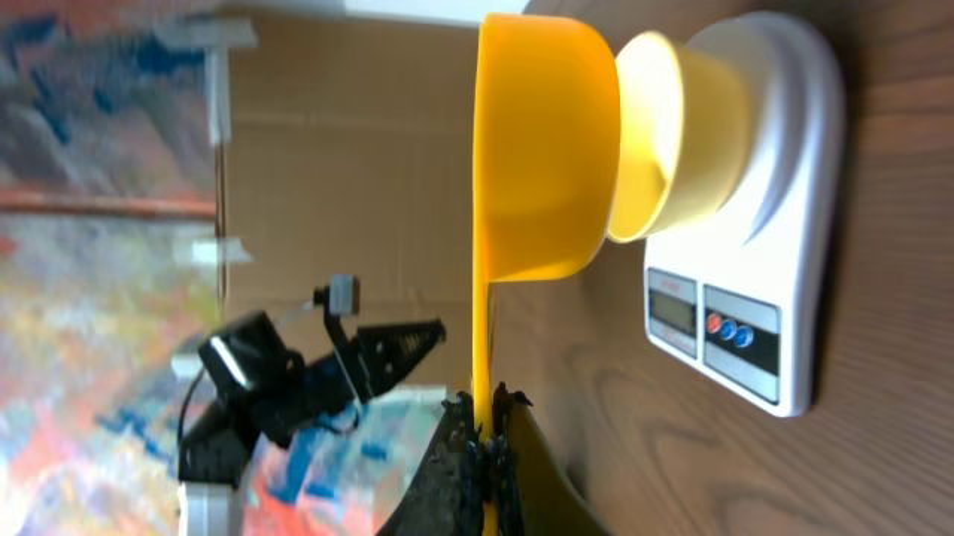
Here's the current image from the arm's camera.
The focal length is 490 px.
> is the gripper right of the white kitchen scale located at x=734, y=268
No.
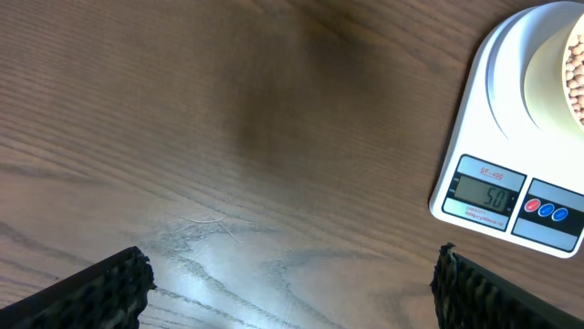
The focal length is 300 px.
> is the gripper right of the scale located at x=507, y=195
No.
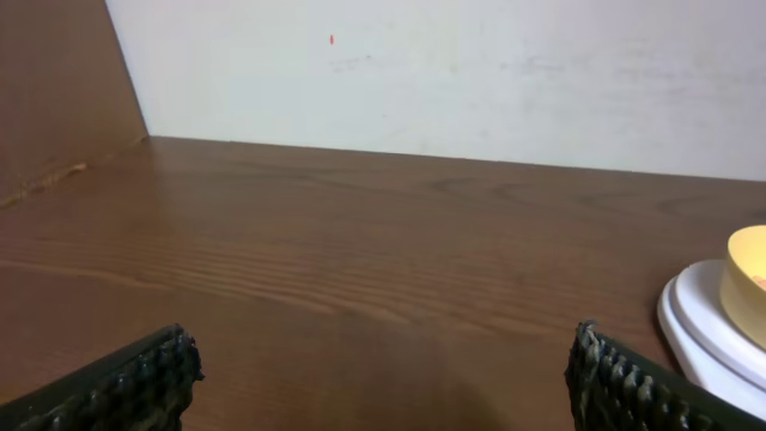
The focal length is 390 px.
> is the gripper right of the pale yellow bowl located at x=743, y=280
No.
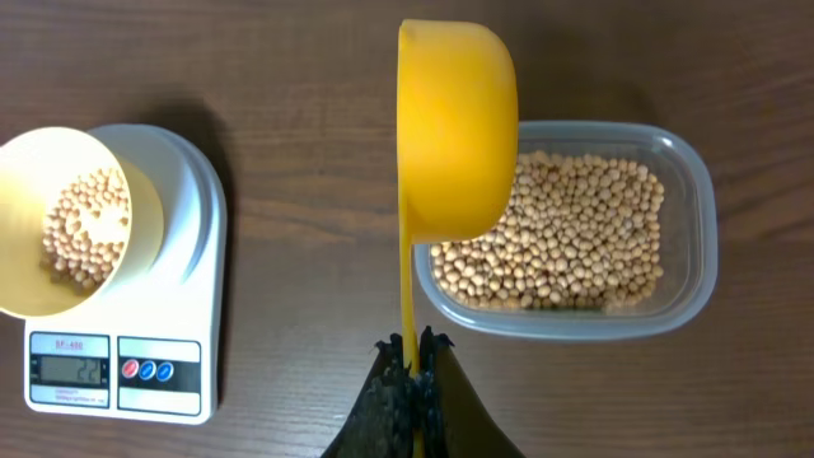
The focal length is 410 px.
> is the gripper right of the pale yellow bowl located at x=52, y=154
Yes.
